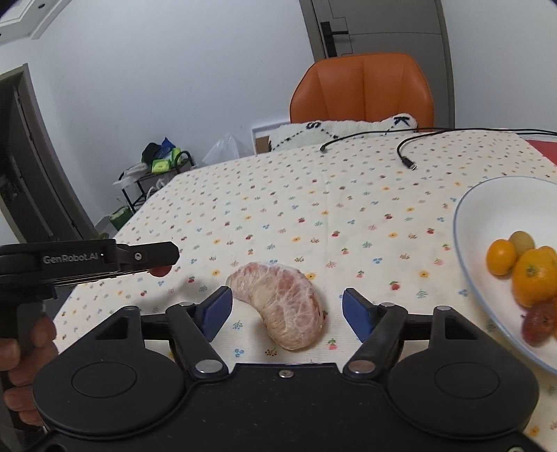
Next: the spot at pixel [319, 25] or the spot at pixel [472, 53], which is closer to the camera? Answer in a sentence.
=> Checking the spot at pixel [319, 25] against the spot at pixel [472, 53], the one with less depth is the spot at pixel [472, 53].
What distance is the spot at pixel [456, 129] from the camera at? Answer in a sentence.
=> The camera is separated from the spot at pixel [456, 129] by 0.390 metres.
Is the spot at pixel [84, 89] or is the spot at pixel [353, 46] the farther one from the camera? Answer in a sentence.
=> Comparing the spot at pixel [84, 89] with the spot at pixel [353, 46], the object at greater depth is the spot at pixel [84, 89].
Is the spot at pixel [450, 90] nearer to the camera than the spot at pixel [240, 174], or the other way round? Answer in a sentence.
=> Of the spot at pixel [240, 174] and the spot at pixel [450, 90], the camera is closer to the spot at pixel [240, 174].
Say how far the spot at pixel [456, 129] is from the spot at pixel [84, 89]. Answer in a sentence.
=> The segment joining the spot at pixel [456, 129] and the spot at pixel [84, 89] has a length of 2.465 metres.
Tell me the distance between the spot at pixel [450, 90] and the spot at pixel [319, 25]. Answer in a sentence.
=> A straight line from the spot at pixel [450, 90] to the spot at pixel [319, 25] would be 0.900 metres long.
